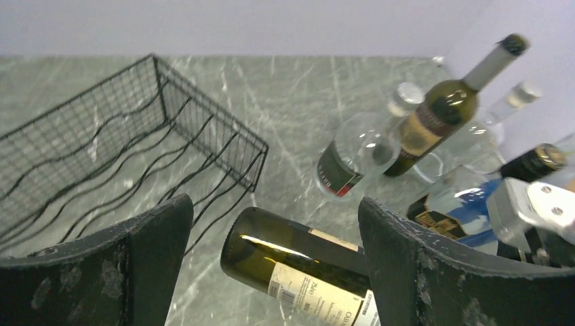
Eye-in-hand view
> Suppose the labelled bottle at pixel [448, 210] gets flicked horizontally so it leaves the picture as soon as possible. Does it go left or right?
Right
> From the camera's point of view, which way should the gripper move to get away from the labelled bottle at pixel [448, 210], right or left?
Left
